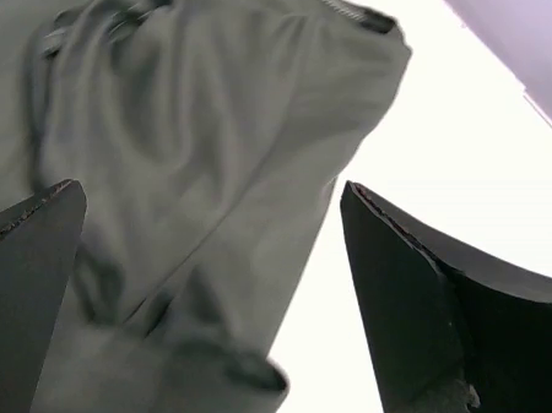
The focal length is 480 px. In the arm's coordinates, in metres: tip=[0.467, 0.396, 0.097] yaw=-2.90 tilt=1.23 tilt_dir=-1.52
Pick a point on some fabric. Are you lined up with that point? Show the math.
Fabric: at (158, 63)
Going straight down, the gripper lands at: (147, 217)
Offset right in the picture: about 0.001 m
Offset up in the picture: about 0.070 m
Picture right, in the arm's axes = (cos(yaw), sin(yaw)) = (cos(-2.90), sin(-2.90)) = (-0.971, -0.239)
Picture up, in the arm's axes = (-sin(yaw), cos(yaw)) = (0.239, -0.971)
Move = offset right * picture right + offset up * picture up = 0.001 * (-0.971, -0.239) + 0.070 * (0.239, -0.971) = (0.016, -0.068) m
New position = tip + move = (0.467, 0.396) + (0.016, -0.068) = (0.483, 0.328) m
Length of the move = sqrt(0.016^2 + (-0.068)^2) = 0.070 m
Lined up (within 0.02 m)? 0.070 >= 0.02, so no
